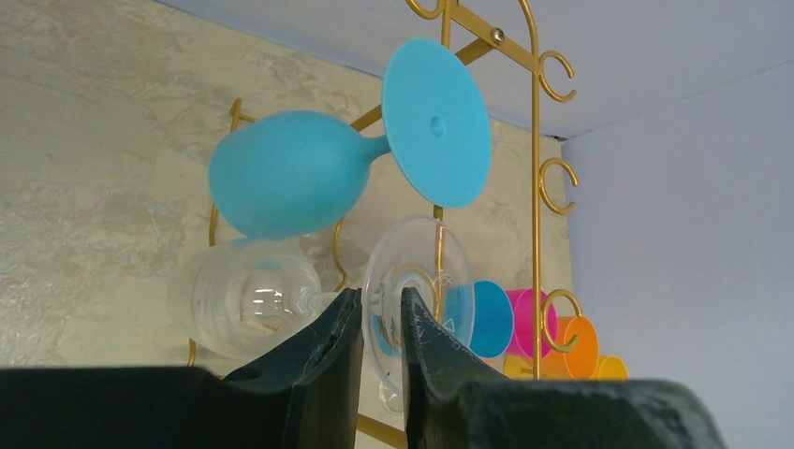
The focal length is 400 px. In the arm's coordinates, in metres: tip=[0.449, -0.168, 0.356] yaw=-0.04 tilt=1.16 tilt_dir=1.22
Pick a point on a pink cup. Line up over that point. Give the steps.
Pink cup: pixel (521, 343)
Where the gripper would land: (381, 296)
Gap right in the picture ≈ 0.343 m
Gap up in the picture ≈ -0.033 m
Picture right, in the arm's axes = (cos(yaw), sin(yaw)) = (cos(-0.04), sin(-0.04)) = (0.999, -0.040)
Picture up, in the arm's axes = (-sin(yaw), cos(yaw)) = (0.040, 0.999)
Move = gap right × picture right + gap up × picture up = 0.343 × (0.999, -0.040) + (-0.033) × (0.040, 0.999) = (0.341, -0.047) m
New position = tip + move = (0.449, -0.168) + (0.341, -0.047) = (0.790, -0.215) m
Distance to move = √(0.341² + (-0.047)²) = 0.344 m
Lined up before the move (within 0.02 m)? 0.344 ≥ 0.02, so no
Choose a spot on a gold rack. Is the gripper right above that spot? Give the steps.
Gold rack: pixel (492, 39)
Where the gripper would land: (381, 296)
Gap right in the picture ≈ 0.075 m
Gap up in the picture ≈ 0.148 m
Picture right, in the arm's axes = (cos(yaw), sin(yaw)) = (cos(-0.04), sin(-0.04)) = (0.999, -0.040)
Picture up, in the arm's axes = (-sin(yaw), cos(yaw)) = (0.040, 0.999)
Move = gap right × picture right + gap up × picture up = 0.075 × (0.999, -0.040) + 0.148 × (0.040, 0.999) = (0.081, 0.145) m
New position = tip + move = (0.449, -0.168) + (0.081, 0.145) = (0.530, -0.023) m
Distance to move = √(0.081² + 0.145²) = 0.166 m
Lined up (within 0.02 m)? 0.166 ≥ 0.02, so no
